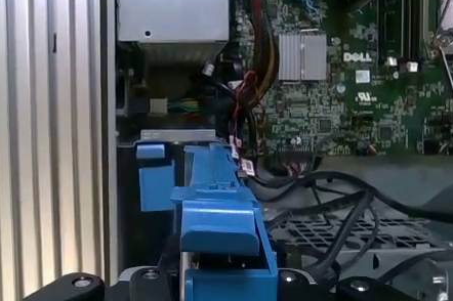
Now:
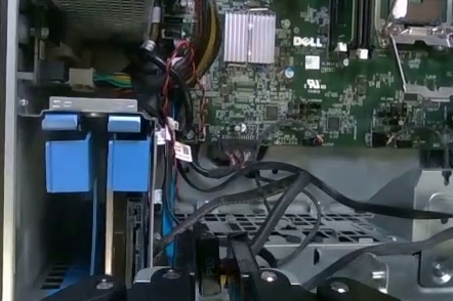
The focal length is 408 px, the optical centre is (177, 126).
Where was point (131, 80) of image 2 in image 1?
[198, 104]
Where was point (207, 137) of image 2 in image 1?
[265, 150]
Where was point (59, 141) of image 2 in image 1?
[150, 167]
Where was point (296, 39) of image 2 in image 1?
[346, 55]
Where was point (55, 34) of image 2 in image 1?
[138, 72]
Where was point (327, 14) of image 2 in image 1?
[375, 30]
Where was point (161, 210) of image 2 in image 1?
hidden
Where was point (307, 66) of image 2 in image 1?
[358, 80]
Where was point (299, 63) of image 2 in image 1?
[350, 78]
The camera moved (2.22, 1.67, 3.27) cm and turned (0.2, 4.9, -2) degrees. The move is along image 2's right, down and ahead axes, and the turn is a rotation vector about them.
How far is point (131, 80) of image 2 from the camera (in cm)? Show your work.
Same point in image 1: (198, 104)
Lens distortion: small
Corrected for the turn = (198, 104) rotated by (-0.2, -4.9, 2) degrees = (164, 106)
Parallax in x = 164 − 131 = 33 px
Pixels from centre = 164 − 177 = -13 px
Depth = (focal length × move right − pixels from centre × move ahead) ÷ parallax = (408 × 2.22 − (-13) × 3.27) ÷ 33 = (905.76 − (-42.51)) ÷ 33 = 948.27 ÷ 33 = 28.7 cm
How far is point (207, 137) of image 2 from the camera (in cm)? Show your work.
Same point in image 1: (265, 150)
Lens distortion: small
Corrected for the turn = (265, 150) rotated by (-0.2, -4.9, 2) degrees = (228, 153)
Parallax in x = 228 − 207 = 21 px
Pixels from centre = 228 − 177 = 51 px
Depth = (focal length × move right − pixels from centre × move ahead) ÷ parallax = (408 × 2.22 − 51 × 3.27) ÷ 21 = (905.76 − 166.77) ÷ 21 = 738.99 ÷ 21 = 35.2 cm
